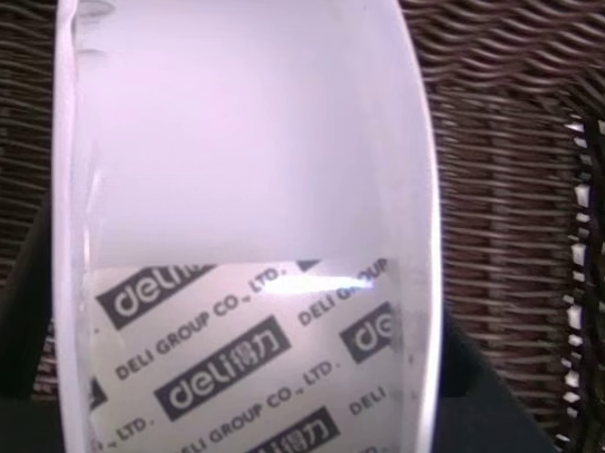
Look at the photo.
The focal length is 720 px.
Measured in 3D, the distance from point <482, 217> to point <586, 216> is 39 mm.
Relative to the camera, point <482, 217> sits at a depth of 268 mm.
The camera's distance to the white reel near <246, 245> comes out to 71 mm.
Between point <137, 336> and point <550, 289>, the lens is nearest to point <137, 336>.
